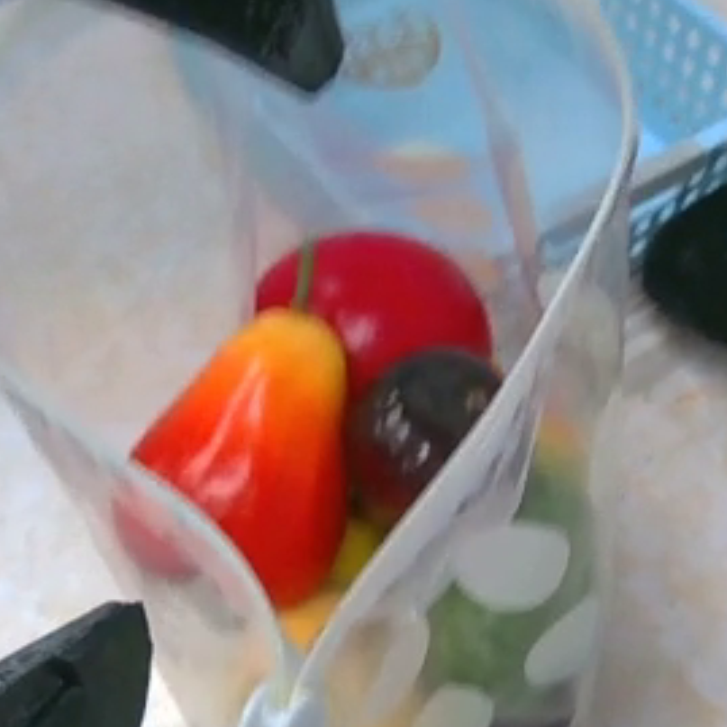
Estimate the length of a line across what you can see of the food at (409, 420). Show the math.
Physical size ≈ 4.8 cm
Opposite edges: (354, 492), (463, 351)
Size in pixels = √((463 - 354)² + (492 - 351)²) = 178 px
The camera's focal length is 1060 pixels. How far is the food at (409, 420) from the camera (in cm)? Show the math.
Distance from the camera = focal length × physical size / size in pixels = 1060 × 4.8 / 178 = 28.6 cm
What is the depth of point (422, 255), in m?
0.305
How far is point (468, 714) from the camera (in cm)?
26.5
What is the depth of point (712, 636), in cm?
42.0
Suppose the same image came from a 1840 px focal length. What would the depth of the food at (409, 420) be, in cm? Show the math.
Distance from the camera = focal length × physical size / size in pixels = 1840 × 4.8 / 178 = 49.6 cm
